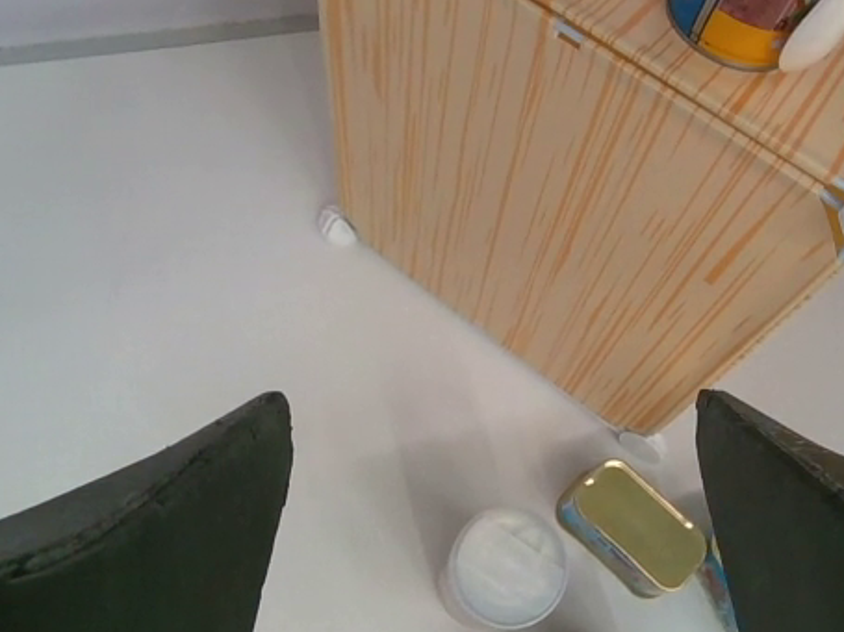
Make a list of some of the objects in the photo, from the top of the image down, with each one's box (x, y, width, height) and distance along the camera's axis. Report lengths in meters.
blue and yellow can: [556, 460, 151, 139], 0.494 m
white plastic cup: [438, 508, 130, 122], 0.399 m

